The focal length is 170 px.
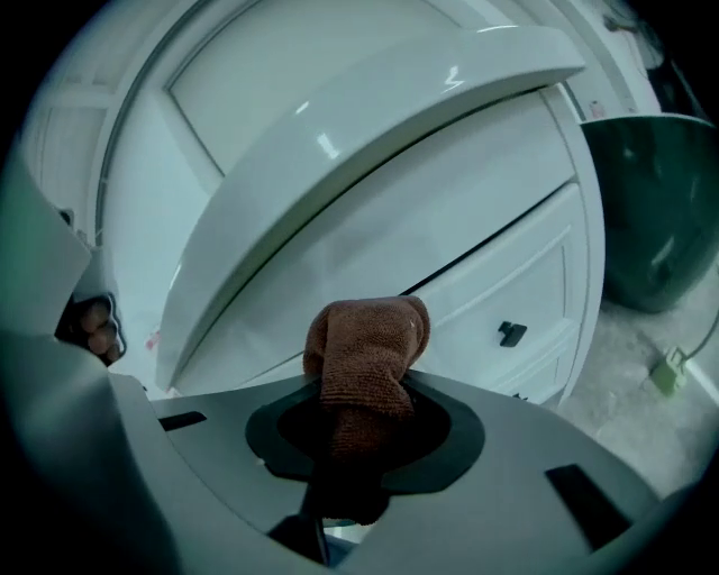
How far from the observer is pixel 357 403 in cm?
6.1

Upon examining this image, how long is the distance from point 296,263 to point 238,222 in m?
0.06

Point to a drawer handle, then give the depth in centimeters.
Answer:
(511, 331), 15.8 centimeters

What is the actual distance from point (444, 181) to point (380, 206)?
2.09 inches

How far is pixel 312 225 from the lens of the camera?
125 mm

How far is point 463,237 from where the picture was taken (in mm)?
124

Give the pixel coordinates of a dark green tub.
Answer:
(657, 213)

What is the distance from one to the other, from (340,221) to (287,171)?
0.179 ft

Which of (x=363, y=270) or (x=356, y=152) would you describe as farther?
(x=363, y=270)

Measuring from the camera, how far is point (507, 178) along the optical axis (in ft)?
0.34

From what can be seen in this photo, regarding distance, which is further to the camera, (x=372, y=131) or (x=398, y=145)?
(x=398, y=145)

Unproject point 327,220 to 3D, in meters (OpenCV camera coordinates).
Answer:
(-0.027, -0.049, 0.123)

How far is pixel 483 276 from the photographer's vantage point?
0.440 ft

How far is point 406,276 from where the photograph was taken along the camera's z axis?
0.458ft

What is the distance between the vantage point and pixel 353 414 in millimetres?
60

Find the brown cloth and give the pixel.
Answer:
[365,348]

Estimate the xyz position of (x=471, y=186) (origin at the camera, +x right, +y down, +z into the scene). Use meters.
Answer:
(0.085, -0.077, 0.109)

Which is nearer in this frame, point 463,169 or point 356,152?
point 356,152

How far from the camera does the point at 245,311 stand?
0.520 feet

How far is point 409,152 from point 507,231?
0.348ft
